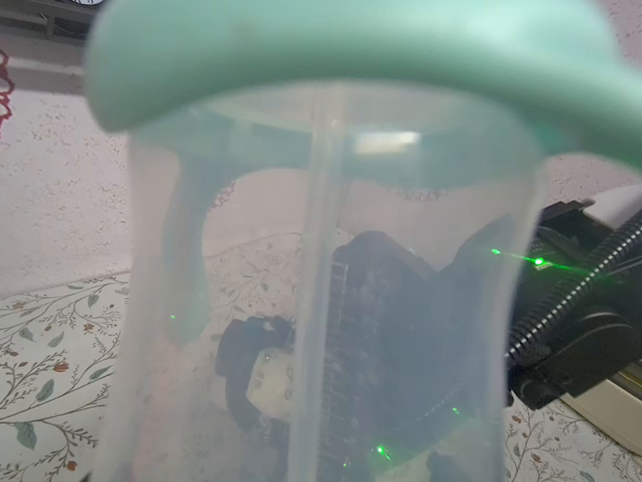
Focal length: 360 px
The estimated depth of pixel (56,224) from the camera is 52 cm.
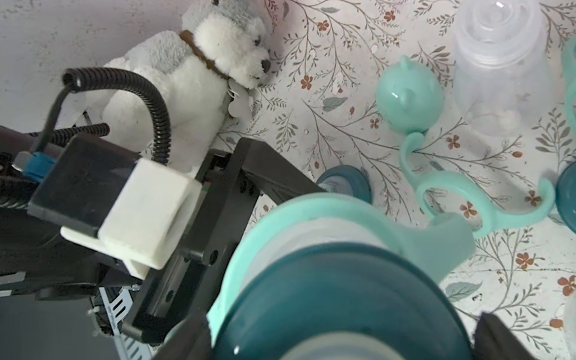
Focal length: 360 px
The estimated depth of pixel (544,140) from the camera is 29 cm.
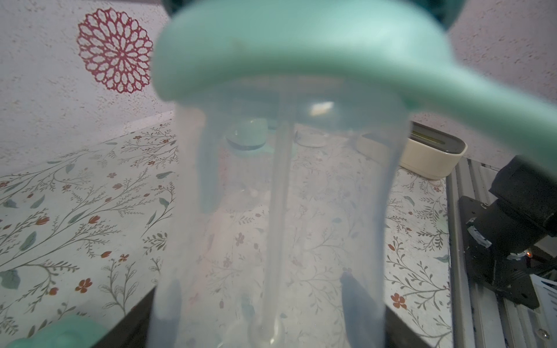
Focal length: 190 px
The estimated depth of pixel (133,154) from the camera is 45 cm.
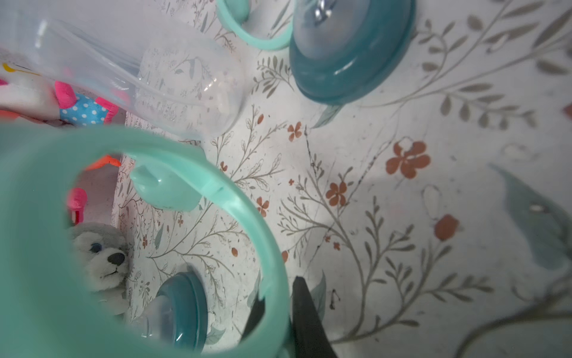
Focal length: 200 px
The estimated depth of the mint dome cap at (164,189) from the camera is 18 cm.
